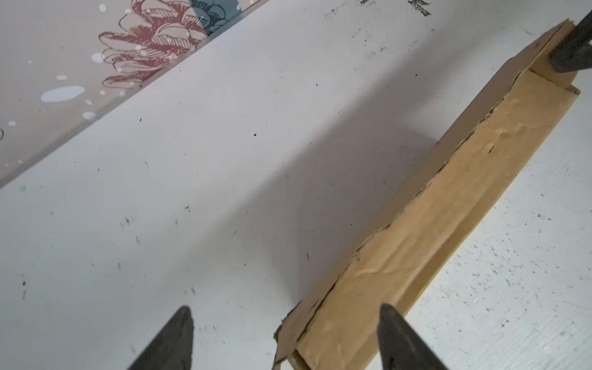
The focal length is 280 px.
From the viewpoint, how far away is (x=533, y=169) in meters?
0.364

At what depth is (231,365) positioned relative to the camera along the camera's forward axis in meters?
0.350

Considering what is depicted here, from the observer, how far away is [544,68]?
21.7cm

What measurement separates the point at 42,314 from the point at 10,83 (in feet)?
1.125

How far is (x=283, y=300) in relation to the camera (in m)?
0.363

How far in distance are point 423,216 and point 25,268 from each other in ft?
1.867

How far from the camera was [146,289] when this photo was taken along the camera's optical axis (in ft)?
1.291

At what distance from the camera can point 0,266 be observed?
441 mm

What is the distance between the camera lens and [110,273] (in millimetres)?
409

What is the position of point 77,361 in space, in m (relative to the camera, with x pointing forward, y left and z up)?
(0.379, 0.288, -0.215)

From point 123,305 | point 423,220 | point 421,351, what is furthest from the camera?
point 123,305

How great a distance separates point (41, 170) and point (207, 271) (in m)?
0.382

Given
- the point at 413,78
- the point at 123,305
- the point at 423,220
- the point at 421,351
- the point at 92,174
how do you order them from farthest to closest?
the point at 92,174, the point at 413,78, the point at 123,305, the point at 423,220, the point at 421,351

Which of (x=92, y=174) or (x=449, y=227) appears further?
(x=92, y=174)

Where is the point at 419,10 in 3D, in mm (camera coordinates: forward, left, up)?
(467, -210, 280)

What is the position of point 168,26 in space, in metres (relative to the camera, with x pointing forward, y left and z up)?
(0.503, 0.245, 0.285)

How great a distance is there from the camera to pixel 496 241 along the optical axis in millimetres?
346

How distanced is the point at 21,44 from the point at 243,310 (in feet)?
1.638

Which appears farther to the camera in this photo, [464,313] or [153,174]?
[153,174]

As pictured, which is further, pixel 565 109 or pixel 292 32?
pixel 292 32

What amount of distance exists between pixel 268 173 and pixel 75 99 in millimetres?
404

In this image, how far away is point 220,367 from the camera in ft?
1.152

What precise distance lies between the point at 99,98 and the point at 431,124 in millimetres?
595
